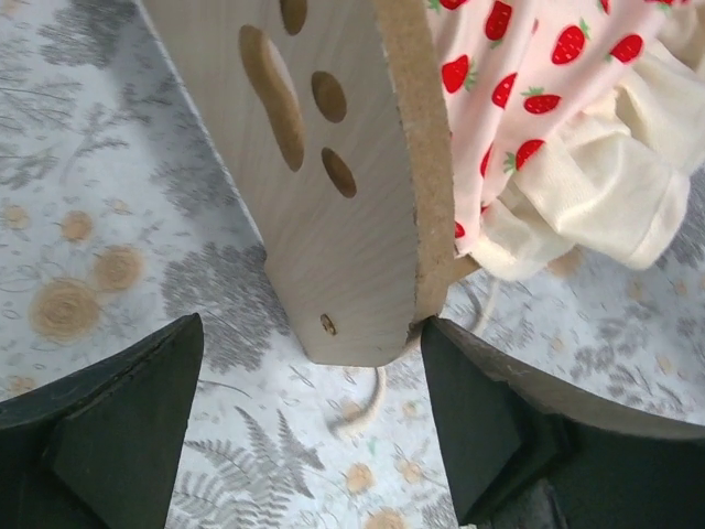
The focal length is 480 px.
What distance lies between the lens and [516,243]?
223mm

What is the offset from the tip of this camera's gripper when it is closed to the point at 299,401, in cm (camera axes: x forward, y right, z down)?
(16.7, -2.3, 7.2)

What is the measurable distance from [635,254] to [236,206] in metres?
0.238

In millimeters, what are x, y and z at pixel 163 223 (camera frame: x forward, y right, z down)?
(313, -129, -28)

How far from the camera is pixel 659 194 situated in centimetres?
21.9

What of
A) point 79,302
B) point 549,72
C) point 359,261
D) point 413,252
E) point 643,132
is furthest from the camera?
point 79,302

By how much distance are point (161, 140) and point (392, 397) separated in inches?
9.54

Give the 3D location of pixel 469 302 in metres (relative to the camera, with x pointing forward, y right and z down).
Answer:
(0.364, 0.088, 0.029)

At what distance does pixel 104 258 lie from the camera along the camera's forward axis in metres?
0.298

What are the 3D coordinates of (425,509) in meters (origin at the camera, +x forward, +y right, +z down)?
(0.326, 0.050, 0.168)

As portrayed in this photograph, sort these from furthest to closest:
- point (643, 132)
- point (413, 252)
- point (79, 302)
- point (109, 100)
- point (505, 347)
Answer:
point (505, 347) > point (109, 100) > point (79, 302) > point (643, 132) > point (413, 252)

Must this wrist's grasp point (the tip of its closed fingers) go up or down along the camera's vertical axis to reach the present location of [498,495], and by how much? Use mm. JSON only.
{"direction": "down", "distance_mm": 21}

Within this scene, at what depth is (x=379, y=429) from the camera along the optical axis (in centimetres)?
32.8

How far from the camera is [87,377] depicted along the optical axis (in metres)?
0.089

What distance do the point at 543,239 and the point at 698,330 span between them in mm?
291

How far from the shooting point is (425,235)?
0.118m

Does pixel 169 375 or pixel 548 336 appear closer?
pixel 169 375

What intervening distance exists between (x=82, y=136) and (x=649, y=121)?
0.334 m

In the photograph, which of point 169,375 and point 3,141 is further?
point 3,141

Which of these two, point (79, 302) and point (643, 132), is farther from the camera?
point (79, 302)

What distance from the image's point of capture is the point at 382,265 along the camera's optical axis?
14.1 cm

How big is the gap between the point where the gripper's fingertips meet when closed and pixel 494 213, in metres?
0.114

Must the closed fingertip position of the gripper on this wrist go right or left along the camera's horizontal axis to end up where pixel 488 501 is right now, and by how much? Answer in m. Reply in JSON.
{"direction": "right", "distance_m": 0.039}

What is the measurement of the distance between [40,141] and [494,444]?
1.104 ft

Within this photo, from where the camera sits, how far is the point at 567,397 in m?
0.086

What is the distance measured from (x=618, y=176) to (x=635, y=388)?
0.809 feet

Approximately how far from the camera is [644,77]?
23.9 centimetres
